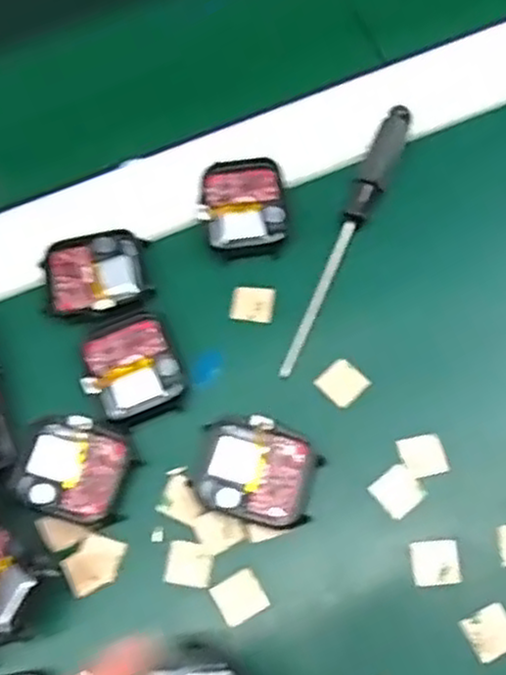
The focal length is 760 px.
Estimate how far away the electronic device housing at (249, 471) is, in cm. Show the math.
Edge pixels: (206, 426), (321, 464)
Actual size across the line of sight ≈ 4.7 cm
Size in the image = √((321 − 206)² + (464 − 426)²) = 121 px
Depth = focal length × actual size / size in the image = 760 × 4.7 / 121 = 29.5 cm
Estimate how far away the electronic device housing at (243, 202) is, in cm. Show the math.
Edge pixels: (242, 159), (242, 257)
Actual size across the line of sight ≈ 4.3 cm
Size in the image = 257 − 159 = 98 px
Depth = focal length × actual size / size in the image = 760 × 4.3 / 98 = 33.3 cm
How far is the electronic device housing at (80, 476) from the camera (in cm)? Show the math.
Edge pixels: (25, 448), (122, 489)
Actual size across the line of sight ≈ 4.1 cm
Size in the image = √((122 − 25)² + (489 − 448)²) = 105 px
Depth = focal length × actual size / size in the image = 760 × 4.1 / 105 = 29.7 cm
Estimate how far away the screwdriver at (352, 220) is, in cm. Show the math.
Edge pixels: (409, 110), (279, 371)
Actual size across the line of sight ≈ 12.4 cm
Size in the image = √((409 − 279)² + (371 − 110)²) = 292 px
Depth = focal length × actual size / size in the image = 760 × 12.4 / 292 = 32.3 cm
